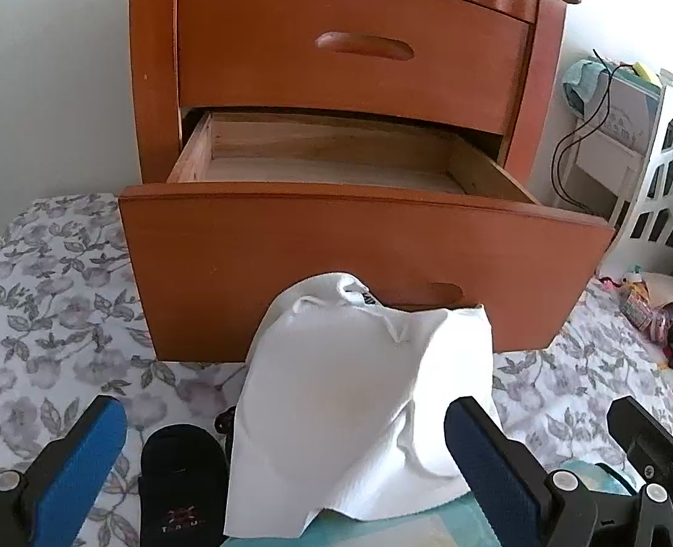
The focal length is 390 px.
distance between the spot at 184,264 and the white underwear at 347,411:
13.8 cm
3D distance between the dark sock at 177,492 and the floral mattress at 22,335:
32.9 cm
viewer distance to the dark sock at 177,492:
27.4 cm
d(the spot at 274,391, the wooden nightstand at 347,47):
31.8 cm
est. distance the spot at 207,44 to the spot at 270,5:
7.0 cm
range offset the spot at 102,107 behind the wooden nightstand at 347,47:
28.2 cm
